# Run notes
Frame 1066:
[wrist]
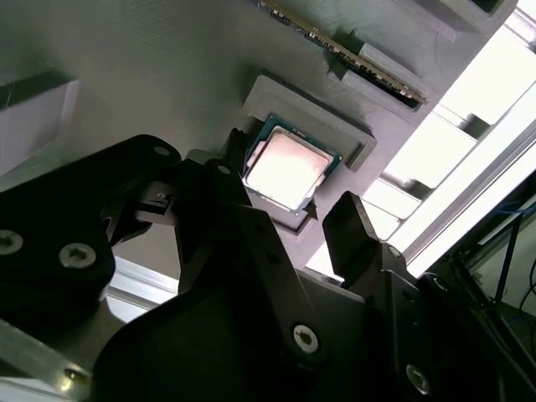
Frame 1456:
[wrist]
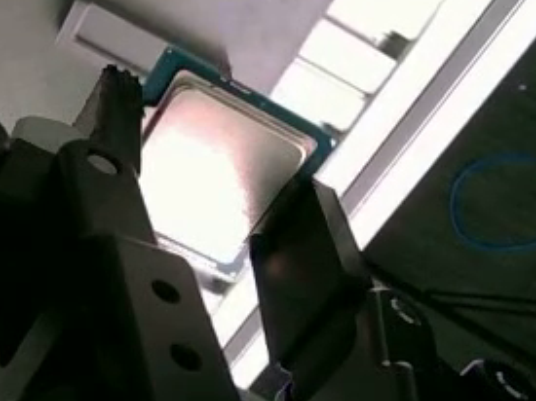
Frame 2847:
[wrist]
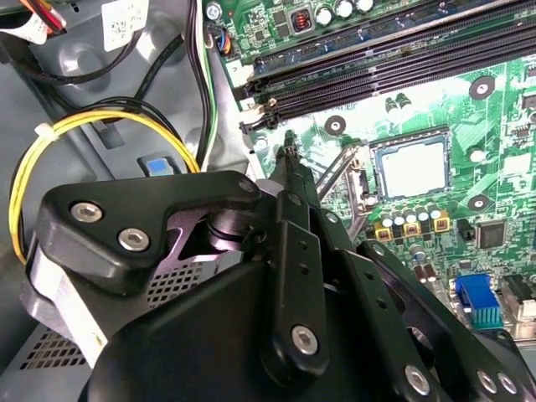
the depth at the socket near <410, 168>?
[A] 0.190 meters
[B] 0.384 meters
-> A
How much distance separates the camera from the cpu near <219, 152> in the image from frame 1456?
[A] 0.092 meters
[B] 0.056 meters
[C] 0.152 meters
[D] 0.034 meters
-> C
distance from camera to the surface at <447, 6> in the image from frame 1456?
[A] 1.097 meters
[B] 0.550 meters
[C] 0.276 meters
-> C
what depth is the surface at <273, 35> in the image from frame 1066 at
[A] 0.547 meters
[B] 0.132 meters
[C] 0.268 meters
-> B
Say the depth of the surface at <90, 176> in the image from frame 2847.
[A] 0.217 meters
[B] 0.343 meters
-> A
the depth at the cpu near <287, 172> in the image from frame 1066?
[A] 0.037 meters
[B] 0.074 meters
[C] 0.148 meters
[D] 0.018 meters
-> C
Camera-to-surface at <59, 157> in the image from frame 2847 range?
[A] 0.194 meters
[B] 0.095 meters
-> A
